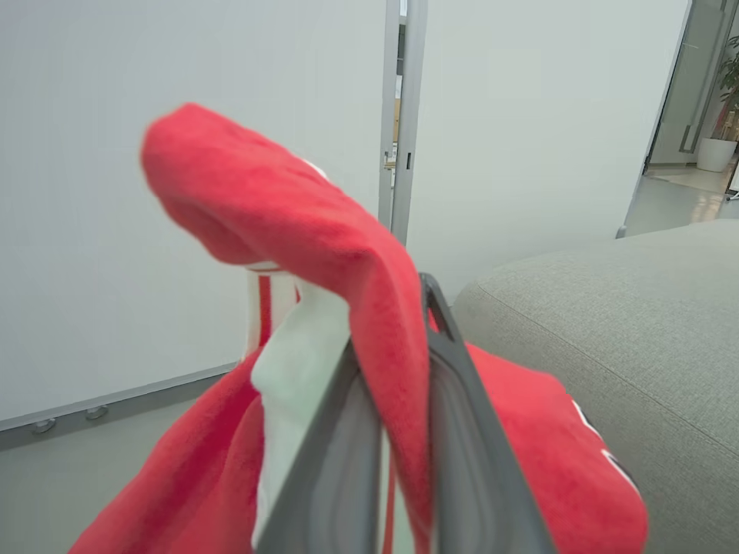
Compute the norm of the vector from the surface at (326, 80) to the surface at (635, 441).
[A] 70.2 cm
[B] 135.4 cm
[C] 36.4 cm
A
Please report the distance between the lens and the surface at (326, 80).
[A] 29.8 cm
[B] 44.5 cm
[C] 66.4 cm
C
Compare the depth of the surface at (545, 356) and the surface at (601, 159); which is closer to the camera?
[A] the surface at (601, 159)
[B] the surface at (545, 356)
B
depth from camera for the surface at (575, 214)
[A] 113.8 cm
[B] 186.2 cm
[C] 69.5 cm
A
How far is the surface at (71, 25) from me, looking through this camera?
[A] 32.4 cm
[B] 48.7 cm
B
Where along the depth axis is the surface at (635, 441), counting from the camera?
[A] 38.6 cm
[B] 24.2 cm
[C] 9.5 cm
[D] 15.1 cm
A
